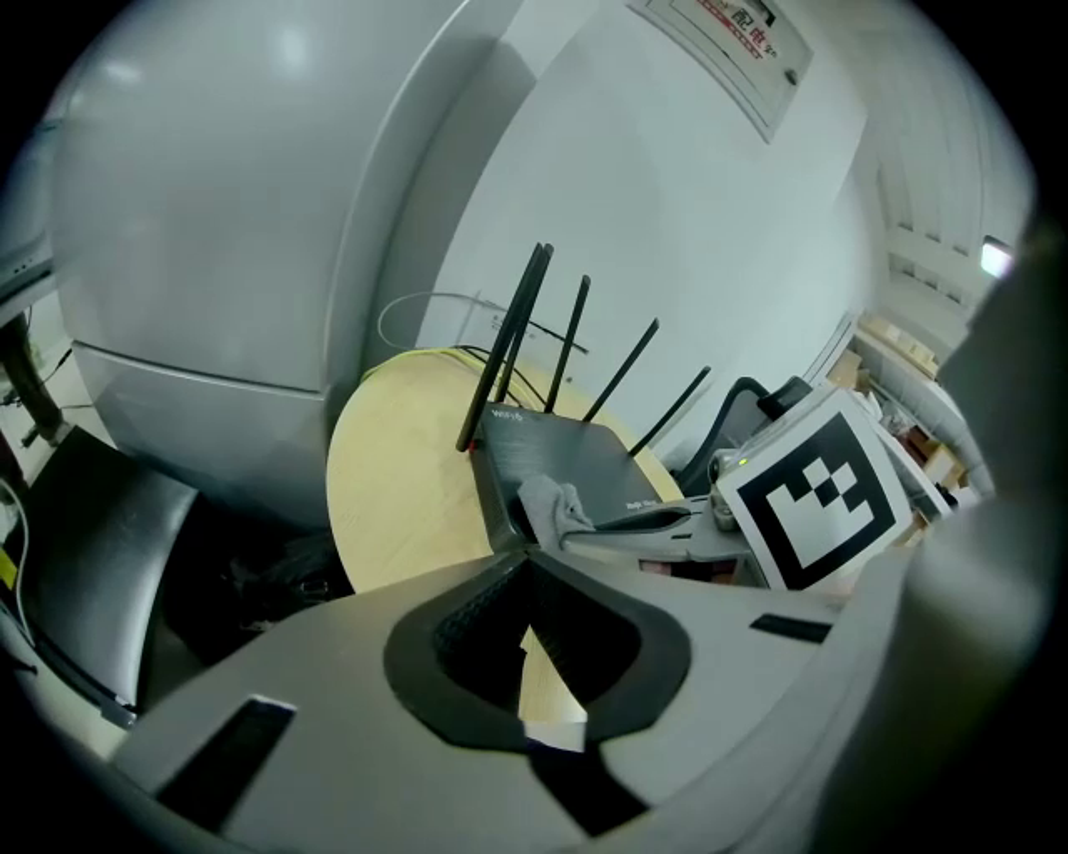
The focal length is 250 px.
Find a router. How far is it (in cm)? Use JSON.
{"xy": [513, 442], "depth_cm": 26.3}
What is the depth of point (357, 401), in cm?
25.3
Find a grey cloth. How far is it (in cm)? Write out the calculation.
Position in the image: (554, 507)
Edge pixels: (529, 520), (577, 497)
Size in the image = sqrt((577 - 529)**2 + (520 - 497)**2) = 53 px
Physical size ~ 4.4 cm
Distance from the camera = focal length * physical size / size in the image = 250 * 4.4 / 53 = 20.8 cm
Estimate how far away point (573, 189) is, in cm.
39.8
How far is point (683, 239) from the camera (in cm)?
48.0
